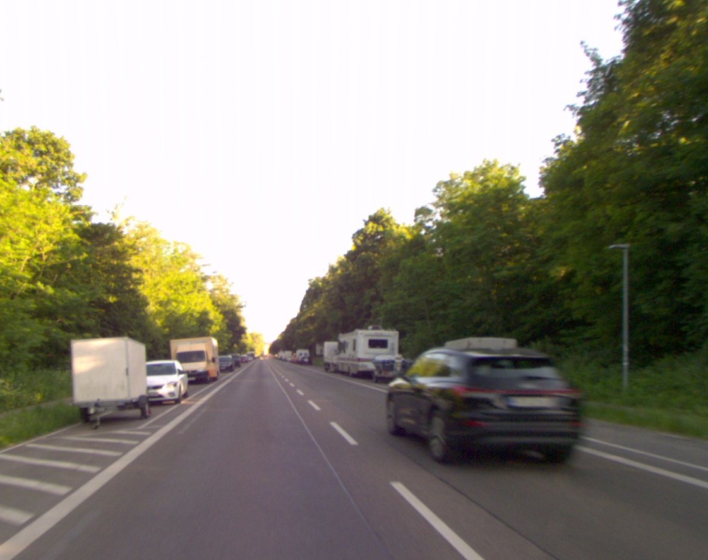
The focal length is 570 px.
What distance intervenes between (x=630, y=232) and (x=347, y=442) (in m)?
19.6

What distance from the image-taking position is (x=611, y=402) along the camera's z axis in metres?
5.76

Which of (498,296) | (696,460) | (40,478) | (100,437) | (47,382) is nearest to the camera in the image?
(40,478)

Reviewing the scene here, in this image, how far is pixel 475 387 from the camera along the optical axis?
24.4 ft

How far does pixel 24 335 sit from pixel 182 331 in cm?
4224

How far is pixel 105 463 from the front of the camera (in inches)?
334

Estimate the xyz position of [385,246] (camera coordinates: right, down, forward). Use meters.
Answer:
(3.20, -3.85, 75.97)

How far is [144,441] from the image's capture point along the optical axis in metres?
10.7

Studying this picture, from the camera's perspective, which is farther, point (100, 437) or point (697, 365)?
point (697, 365)

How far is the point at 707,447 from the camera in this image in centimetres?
1122

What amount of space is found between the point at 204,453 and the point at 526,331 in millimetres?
29622

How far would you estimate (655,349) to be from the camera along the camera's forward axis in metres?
29.9

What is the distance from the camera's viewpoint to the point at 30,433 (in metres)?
11.3

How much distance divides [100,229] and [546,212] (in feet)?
95.2

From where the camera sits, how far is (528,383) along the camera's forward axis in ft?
19.7

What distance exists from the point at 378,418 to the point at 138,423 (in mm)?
6126

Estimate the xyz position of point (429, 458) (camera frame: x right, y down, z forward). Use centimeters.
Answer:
(106, 269, 863)

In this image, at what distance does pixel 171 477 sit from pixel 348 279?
65.7m

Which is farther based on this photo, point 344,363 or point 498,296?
point 344,363

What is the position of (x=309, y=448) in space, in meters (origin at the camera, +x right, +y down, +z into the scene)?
(-0.84, 2.97, 9.86)

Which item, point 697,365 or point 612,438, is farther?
point 697,365

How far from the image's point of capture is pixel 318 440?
1056cm

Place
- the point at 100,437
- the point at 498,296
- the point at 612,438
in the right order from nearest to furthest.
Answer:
the point at 612,438, the point at 100,437, the point at 498,296
